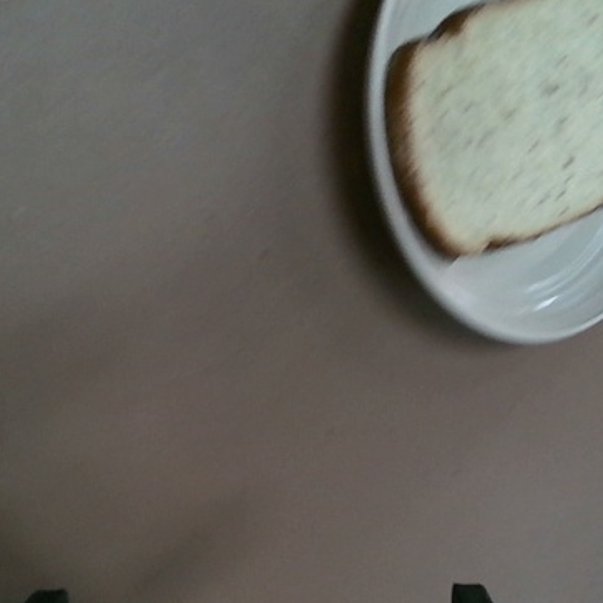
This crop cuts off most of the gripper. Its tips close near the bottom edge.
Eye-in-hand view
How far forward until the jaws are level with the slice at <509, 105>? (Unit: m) 0.124 meters
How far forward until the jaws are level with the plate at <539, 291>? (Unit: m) 0.152 meters
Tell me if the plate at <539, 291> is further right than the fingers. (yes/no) yes
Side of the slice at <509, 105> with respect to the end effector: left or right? right
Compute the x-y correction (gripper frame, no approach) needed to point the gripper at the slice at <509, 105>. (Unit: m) right by 0.097 meters, up by 0.160 meters
